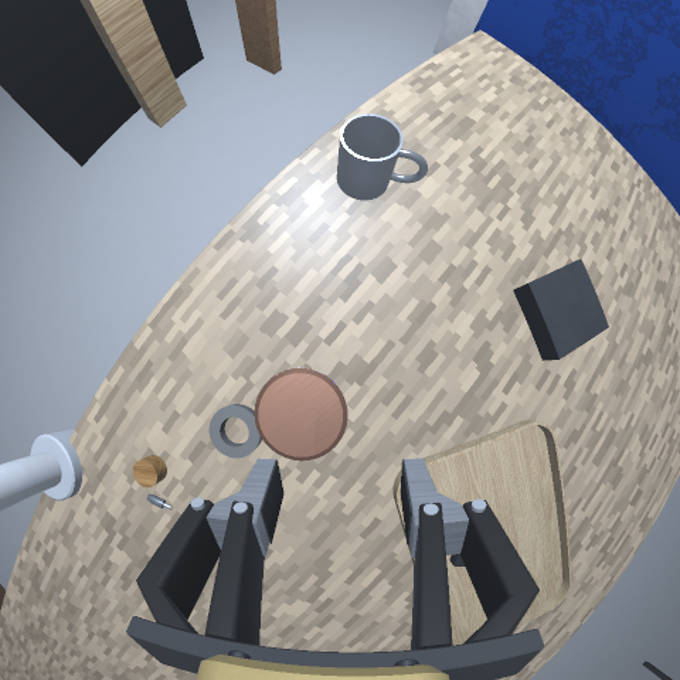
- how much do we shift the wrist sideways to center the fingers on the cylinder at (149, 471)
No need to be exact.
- Left: 0.23 meters.
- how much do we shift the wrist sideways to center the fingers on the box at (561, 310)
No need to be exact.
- Right: 0.25 meters.
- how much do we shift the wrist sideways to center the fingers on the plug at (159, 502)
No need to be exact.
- Left: 0.23 meters.
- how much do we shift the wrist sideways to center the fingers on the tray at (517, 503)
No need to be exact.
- Right: 0.20 meters.
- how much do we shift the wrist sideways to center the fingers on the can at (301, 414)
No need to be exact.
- Left: 0.04 meters.
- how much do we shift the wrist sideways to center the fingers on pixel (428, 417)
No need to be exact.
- Right: 0.08 meters.
